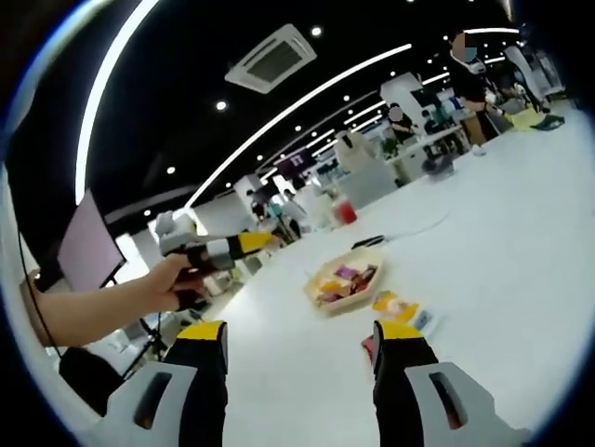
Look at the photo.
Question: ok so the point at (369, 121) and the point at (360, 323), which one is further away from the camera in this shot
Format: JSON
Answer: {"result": "point at (369, 121)"}

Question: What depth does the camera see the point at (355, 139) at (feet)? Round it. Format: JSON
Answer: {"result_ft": 7}

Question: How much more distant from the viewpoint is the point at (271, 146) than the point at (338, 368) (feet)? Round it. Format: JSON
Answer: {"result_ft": 17}

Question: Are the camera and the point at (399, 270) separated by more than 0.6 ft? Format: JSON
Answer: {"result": true}

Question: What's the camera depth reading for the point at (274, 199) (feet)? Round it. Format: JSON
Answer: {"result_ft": 14}

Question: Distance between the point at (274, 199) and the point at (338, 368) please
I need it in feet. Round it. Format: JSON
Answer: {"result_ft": 13}

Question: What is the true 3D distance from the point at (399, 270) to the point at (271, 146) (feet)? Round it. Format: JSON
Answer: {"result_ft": 19}

